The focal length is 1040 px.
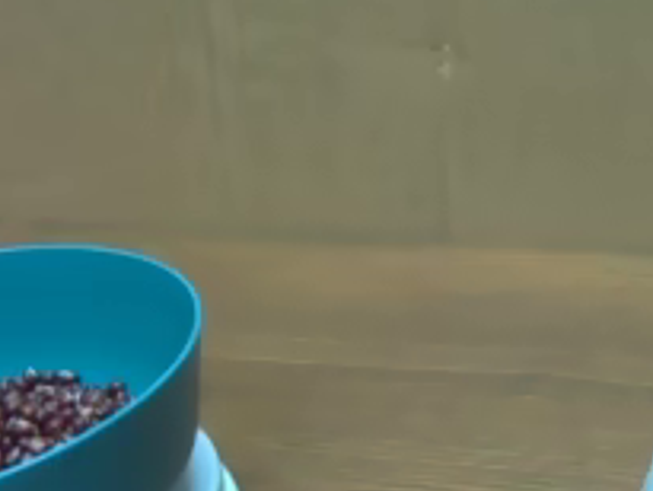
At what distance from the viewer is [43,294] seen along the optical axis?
429 millimetres

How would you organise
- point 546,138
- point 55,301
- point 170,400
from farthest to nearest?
point 546,138, point 55,301, point 170,400

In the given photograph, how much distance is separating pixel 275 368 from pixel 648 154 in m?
0.248

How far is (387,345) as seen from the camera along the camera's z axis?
54.5cm

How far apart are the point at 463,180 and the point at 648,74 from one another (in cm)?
13.2

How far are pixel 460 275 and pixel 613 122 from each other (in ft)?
0.420

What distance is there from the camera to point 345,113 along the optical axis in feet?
2.145

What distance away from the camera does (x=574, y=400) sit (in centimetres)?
47.1

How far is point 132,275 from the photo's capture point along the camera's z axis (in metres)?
0.410

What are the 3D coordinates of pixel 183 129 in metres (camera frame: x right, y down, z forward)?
(-0.087, -0.074, 0.700)

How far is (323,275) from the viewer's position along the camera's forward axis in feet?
2.089

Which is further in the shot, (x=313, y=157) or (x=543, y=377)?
(x=313, y=157)

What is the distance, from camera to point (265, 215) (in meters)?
0.701

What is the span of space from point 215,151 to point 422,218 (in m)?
0.142

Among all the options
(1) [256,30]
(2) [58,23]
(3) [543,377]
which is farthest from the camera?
(2) [58,23]

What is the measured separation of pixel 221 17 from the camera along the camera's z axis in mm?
661

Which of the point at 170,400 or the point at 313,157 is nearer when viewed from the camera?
the point at 170,400

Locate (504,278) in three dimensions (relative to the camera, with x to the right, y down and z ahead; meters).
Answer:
(0.106, 0.020, 0.603)

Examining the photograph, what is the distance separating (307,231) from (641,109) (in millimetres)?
233

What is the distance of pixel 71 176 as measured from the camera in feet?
2.445

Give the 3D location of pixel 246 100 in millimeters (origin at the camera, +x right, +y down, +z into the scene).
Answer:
(-46, -91, 675)

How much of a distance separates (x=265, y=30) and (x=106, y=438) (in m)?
0.394

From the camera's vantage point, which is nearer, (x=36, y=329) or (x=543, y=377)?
(x=36, y=329)
